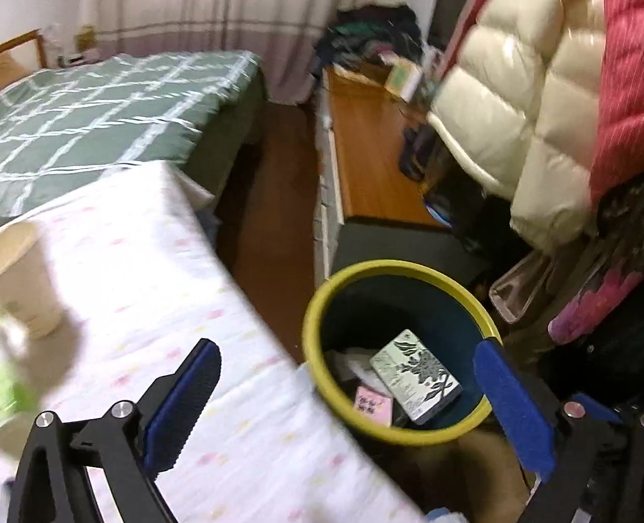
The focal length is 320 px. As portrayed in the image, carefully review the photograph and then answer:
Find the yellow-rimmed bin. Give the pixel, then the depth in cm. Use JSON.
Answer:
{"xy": [398, 431], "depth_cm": 25.2}

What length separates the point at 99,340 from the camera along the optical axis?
8.34 inches

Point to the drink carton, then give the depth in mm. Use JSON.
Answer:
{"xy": [415, 374], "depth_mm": 384}

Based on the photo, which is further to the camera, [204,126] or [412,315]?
[204,126]

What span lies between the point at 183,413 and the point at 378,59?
6.599 ft

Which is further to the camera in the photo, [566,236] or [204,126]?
[204,126]

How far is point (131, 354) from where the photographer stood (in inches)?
8.34

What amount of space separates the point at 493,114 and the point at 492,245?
231 millimetres

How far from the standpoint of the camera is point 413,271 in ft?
1.327

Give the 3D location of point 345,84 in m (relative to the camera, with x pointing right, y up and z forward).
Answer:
(0.111, 0.924, 1.463)

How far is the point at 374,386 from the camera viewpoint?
0.392 meters

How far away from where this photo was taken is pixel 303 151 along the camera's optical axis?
2129mm

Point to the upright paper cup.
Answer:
(19, 283)

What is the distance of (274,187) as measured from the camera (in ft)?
5.834

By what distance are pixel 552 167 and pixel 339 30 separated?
202.6 cm

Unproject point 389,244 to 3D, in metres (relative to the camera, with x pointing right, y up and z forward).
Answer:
(0.155, 0.040, 0.717)

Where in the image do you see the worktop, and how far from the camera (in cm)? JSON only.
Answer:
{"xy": [243, 431], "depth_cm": 19.2}

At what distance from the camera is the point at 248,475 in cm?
17.1

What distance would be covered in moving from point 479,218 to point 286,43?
260.9 cm

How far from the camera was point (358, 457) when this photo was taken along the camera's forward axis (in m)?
0.190

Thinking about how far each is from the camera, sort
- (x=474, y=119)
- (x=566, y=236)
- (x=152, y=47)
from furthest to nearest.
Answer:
(x=152, y=47) > (x=474, y=119) > (x=566, y=236)
